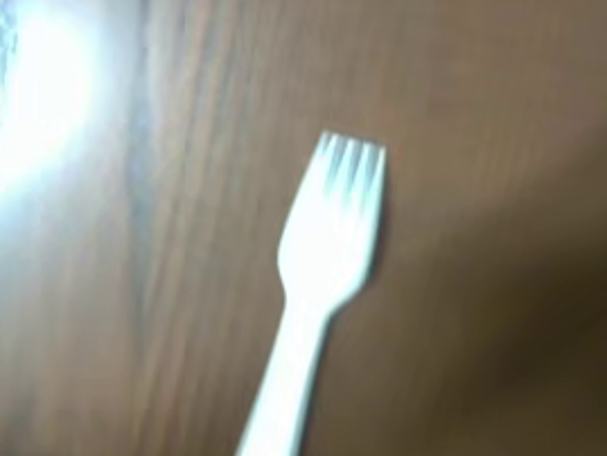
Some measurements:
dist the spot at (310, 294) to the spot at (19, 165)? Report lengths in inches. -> 4.0
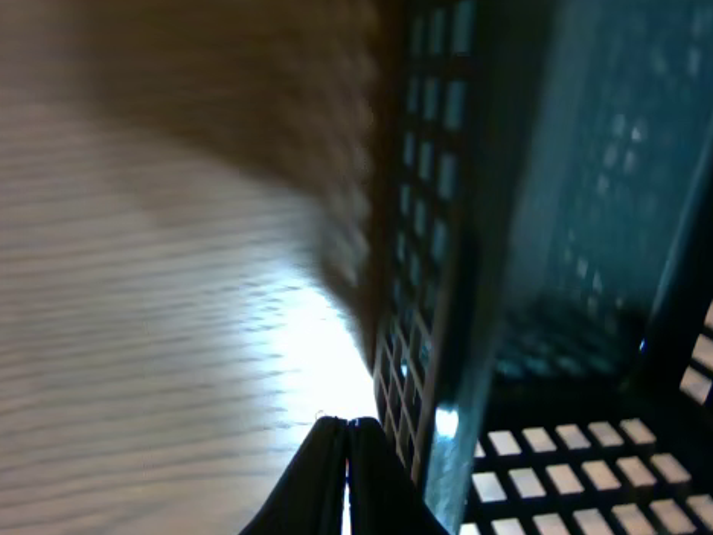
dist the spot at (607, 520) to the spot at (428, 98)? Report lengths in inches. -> 5.1
